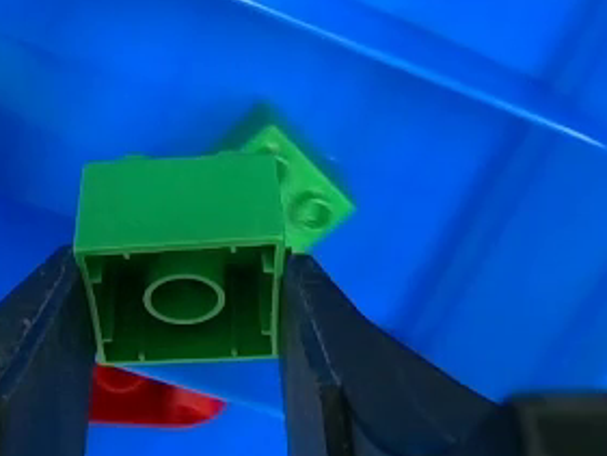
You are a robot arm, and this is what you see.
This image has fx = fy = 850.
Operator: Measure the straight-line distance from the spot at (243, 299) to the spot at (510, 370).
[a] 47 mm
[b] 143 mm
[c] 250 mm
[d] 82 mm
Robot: [d] 82 mm
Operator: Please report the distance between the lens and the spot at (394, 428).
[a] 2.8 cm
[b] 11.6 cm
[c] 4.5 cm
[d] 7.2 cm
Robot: [d] 7.2 cm
